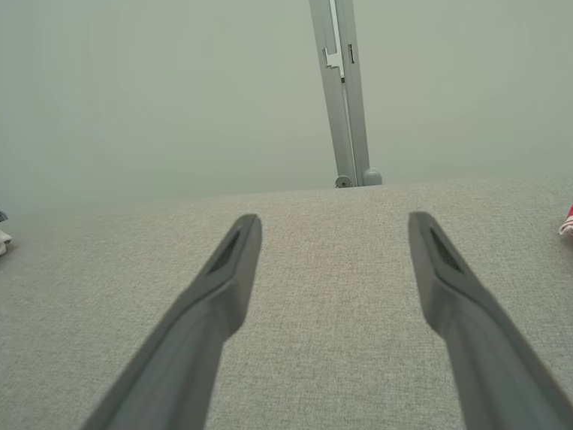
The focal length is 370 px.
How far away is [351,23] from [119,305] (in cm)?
59.9

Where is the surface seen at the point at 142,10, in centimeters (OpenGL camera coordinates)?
(-28.5, 40.5, -73.6)

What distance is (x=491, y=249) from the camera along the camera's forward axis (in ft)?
0.995

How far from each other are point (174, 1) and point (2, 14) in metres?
0.409

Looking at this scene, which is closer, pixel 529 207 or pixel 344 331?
pixel 344 331

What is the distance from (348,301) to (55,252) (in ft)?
1.214

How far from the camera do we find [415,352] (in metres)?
0.236

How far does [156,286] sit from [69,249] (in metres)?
0.178

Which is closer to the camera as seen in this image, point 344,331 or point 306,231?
point 344,331

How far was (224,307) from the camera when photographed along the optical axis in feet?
0.274

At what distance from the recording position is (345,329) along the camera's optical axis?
0.264 metres

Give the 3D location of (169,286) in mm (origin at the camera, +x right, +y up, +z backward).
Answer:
(-105, -65, -352)

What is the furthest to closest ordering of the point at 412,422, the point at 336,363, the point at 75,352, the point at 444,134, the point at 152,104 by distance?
1. the point at 152,104
2. the point at 444,134
3. the point at 75,352
4. the point at 336,363
5. the point at 412,422

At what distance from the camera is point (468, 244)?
31.4 cm

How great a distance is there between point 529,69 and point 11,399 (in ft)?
2.701

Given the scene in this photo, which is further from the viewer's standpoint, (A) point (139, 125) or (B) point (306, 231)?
(A) point (139, 125)

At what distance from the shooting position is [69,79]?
2.791 feet

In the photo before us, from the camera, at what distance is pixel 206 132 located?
0.838m

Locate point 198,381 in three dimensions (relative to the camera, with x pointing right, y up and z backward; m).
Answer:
(-0.016, -0.030, -0.070)

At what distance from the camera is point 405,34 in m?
0.644

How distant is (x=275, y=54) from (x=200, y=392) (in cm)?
73.5

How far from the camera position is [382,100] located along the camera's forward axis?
2.349 ft

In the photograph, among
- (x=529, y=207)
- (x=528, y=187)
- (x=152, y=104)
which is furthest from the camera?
(x=152, y=104)
